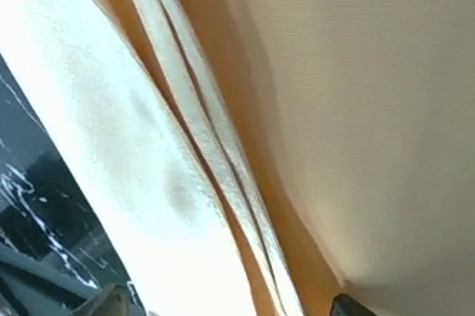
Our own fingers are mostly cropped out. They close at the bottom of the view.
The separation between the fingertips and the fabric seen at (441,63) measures 8cm.
